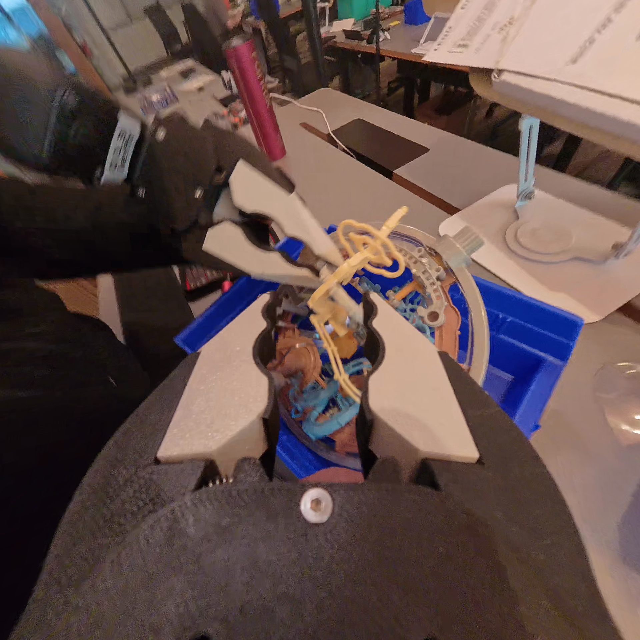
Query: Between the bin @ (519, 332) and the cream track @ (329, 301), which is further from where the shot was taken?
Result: The bin.
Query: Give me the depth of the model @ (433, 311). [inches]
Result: Approx. 7.4 inches.
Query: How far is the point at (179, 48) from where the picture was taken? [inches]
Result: Approx. 188.8 inches.
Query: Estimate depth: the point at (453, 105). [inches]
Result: Approx. 85.3 inches.
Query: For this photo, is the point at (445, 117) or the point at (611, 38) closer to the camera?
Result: The point at (611, 38).
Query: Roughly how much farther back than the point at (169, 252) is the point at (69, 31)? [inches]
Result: Approx. 117.3 inches.
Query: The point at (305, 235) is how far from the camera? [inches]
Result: Approx. 7.1 inches.
